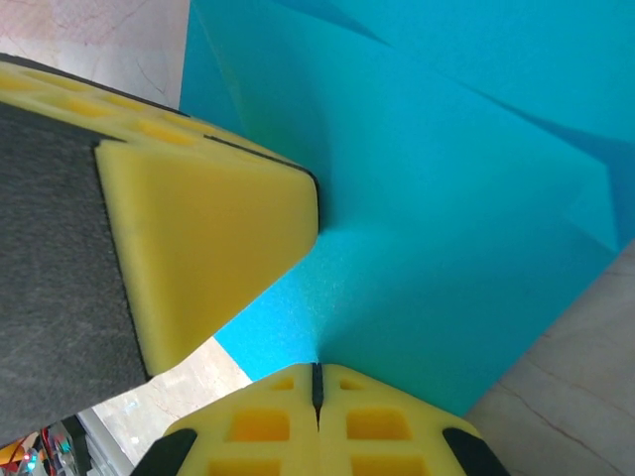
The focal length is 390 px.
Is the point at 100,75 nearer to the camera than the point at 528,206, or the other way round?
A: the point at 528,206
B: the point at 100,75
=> A
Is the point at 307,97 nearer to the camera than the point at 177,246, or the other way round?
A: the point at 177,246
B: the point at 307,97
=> A
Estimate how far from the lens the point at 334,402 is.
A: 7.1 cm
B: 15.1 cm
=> A
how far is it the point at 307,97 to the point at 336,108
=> 0.7 cm.
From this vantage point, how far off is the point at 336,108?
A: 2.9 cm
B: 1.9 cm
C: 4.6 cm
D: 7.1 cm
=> D
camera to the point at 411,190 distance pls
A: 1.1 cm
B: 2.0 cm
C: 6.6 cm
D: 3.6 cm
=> C
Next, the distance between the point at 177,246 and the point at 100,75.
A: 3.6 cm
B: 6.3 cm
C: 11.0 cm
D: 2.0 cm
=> C
